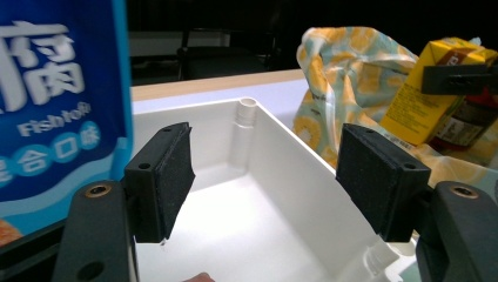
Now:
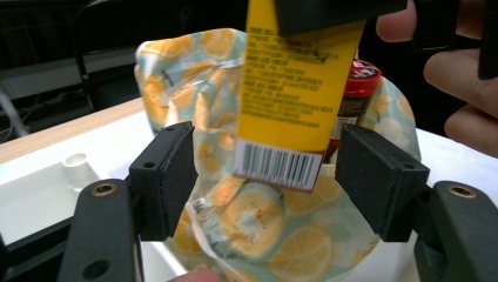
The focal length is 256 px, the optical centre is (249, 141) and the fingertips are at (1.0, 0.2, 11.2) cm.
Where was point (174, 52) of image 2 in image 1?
[333, 39]
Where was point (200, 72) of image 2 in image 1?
[342, 60]
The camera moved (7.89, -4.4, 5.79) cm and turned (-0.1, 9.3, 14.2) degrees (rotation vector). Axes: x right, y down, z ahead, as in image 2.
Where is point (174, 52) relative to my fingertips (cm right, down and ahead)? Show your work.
In image 1: (333, 39)
Lens distortion: small
Corrected for the turn = (333, 39) rotated by (0.1, -9.3, -14.2) degrees = (263, 30)
Shift in x = 263 - 174 = 89 px
Pixels from centre = 263 - 249 = 14 px
Depth = (focal length · move right - pixels from centre · move ahead) / shift = (256 · 7.89 - 14 · 5.79) / 89 = (2019.84 - 81.06) / 89 = 1938.78 / 89 = 21.8 cm
Right of the camera = (x - centre x) · depth / focal length = (174 - 249) · 21.8 / 256 = -6.4 cm
Down from the camera = (y - centre y) · depth / focal length = (52 - 141) · 21.8 / 256 = -7.6 cm
From the fingertips = (right, down, depth) - fingertips = (-6.4, -7.6, 21.8) - (1.0, 0.2, 11.2) = (-7.4, -7.8, 10.6) cm
Is that point where the fingertips would close? no
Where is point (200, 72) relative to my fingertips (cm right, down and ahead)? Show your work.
In image 1: (342, 60)
Lens distortion: small
Corrected for the turn = (342, 60) rotated by (0.1, -9.3, -14.2) degrees = (276, 48)
Shift in x = 276 - 200 = 76 px
Pixels from centre = 276 - 249 = 27 px
Depth = (focal length · move right - pixels from centre · move ahead) / shift = (256 · 7.89 - 27 · 5.79) / 76 = (2019.84 - 156.33) / 76 = 1863.51 / 76 = 24.5 cm
Right of the camera = (x - centre x) · depth / focal length = (200 - 249) · 24.5 / 256 = -4.7 cm
Down from the camera = (y - centre y) · depth / focal length = (72 - 141) · 24.5 / 256 = -6.6 cm
From the fingertips = (right, down, depth) - fingertips = (-4.7, -6.6, 24.5) - (1.0, 0.2, 11.2) = (-5.7, -6.8, 13.3) cm
Is that point where the fingertips would close? no
